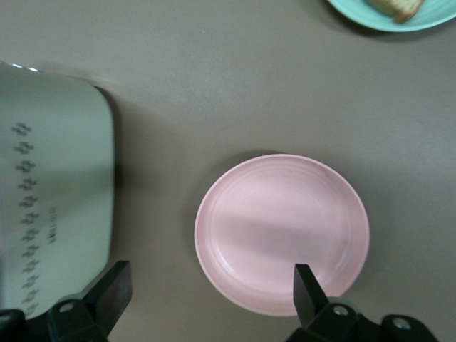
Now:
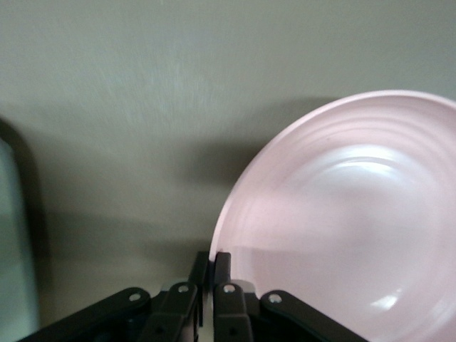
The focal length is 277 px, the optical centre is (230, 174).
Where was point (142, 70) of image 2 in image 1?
[188, 71]
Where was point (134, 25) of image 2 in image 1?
[186, 45]
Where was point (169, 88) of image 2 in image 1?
[202, 82]
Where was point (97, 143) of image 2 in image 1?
[157, 110]
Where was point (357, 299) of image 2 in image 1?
[300, 219]
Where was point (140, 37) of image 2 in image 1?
[189, 52]
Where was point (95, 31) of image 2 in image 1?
[164, 46]
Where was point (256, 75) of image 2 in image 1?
[252, 79]
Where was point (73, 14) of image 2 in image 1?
[153, 36]
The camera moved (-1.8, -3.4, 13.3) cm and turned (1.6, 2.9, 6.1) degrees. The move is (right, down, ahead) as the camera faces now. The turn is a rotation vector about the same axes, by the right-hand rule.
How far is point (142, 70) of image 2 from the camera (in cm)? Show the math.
In image 1: (188, 71)
Lens distortion: small
With the camera's turn undone = (188, 71) rotated by (-1.6, -2.9, -6.1) degrees = (164, 84)
Shift in x = 164 - 142 = 22 px
Pixels from centre = 164 - 230 = -66 px
Depth = (focal length · move right - pixels from centre · move ahead) / shift = (277 · (-1.8) - (-66) · 13.3) / 22 = (-498.6 - (-877.8)) / 22 = 379.2 / 22 = 17.2 cm
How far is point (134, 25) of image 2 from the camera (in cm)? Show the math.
In image 1: (186, 45)
Lens distortion: small
With the camera's turn undone = (186, 45) rotated by (-1.6, -2.9, -6.1) degrees = (159, 59)
Shift in y = 59 - 25 = 34 px
Pixels from centre = 59 - 174 = -115 px
Depth = (focal length · move down - pixels from centre · move ahead) / shift = (277 · (-3.4) - (-115) · 13.3) / 34 = (-941.8 - (-1529.5)) / 34 = 587.7 / 34 = 17.3 cm
